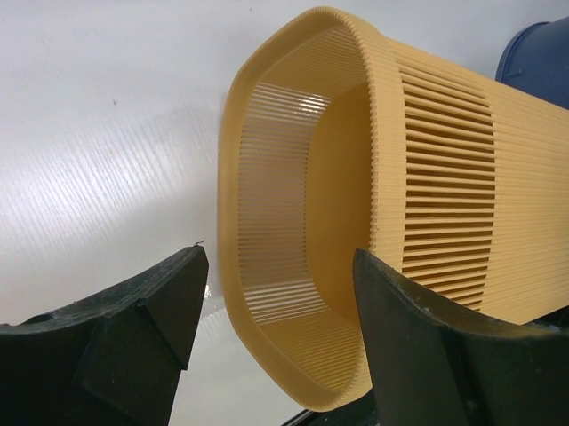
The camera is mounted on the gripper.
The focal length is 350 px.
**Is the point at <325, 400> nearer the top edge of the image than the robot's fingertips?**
No

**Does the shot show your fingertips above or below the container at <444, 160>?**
Below

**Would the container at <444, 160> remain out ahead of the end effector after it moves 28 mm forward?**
Yes

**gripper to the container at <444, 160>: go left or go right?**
Right

